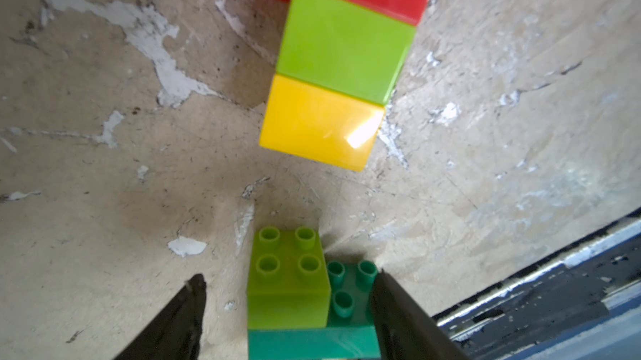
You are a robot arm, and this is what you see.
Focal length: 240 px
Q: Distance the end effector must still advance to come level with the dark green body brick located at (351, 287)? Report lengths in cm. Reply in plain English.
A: Projected onto the approach axis, the distance from the fingertips to the dark green body brick located at (351, 287) comes to 1.1 cm.
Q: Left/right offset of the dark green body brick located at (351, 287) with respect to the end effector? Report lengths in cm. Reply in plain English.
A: The TCP must translate sideways to align with the dark green body brick located at (351, 287), by 2.6 cm right.
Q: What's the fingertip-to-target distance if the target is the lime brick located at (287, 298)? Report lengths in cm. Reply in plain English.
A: From the fingertips, the distance to the lime brick located at (287, 298) comes to 0.6 cm.
